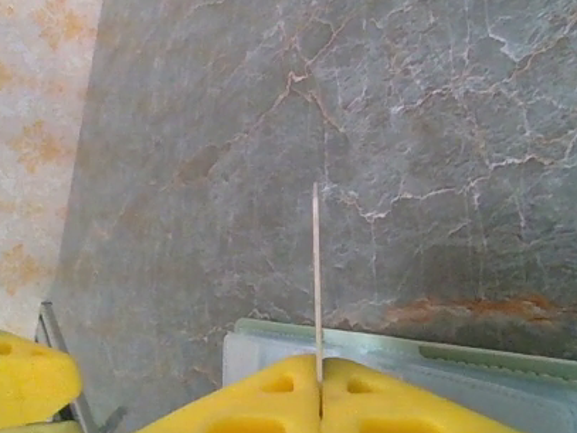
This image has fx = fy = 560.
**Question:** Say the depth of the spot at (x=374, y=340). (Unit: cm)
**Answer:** Looks like 15.6 cm.

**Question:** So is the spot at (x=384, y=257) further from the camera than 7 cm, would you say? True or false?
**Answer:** True

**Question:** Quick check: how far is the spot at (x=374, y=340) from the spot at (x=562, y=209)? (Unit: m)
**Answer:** That's roughly 0.066 m.

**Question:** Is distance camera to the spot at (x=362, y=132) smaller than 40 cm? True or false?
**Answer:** True

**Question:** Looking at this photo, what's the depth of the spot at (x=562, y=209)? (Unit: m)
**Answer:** Roughly 0.109 m.

